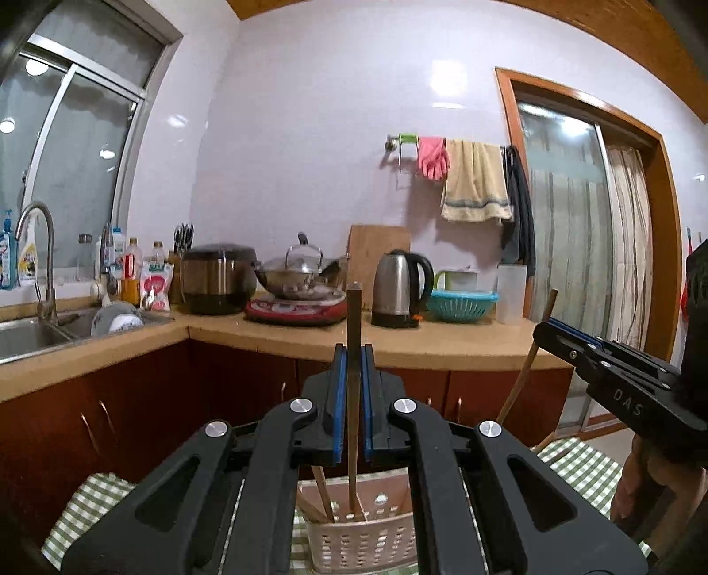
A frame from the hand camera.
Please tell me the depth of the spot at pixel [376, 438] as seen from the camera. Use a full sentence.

In this image, the depth of the spot at pixel [376, 438] is roughly 69 millimetres.

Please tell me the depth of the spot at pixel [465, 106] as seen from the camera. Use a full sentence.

In this image, the depth of the spot at pixel [465, 106] is roughly 1029 millimetres.

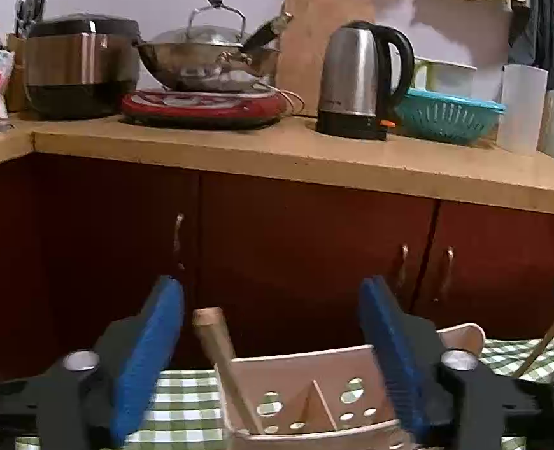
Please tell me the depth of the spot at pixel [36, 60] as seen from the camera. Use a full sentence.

In this image, the depth of the spot at pixel [36, 60] is roughly 670 millimetres.

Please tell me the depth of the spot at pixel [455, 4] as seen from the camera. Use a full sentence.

In this image, the depth of the spot at pixel [455, 4] is roughly 887 millimetres.

